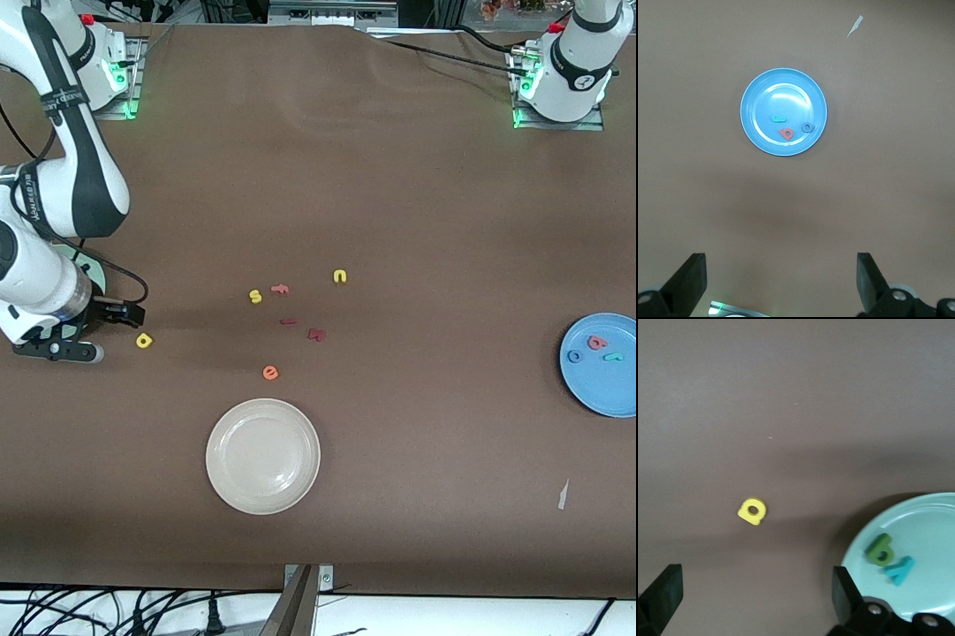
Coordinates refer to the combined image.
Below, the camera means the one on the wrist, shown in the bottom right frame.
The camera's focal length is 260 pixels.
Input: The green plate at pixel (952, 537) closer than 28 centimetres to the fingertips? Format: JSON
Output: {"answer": true}
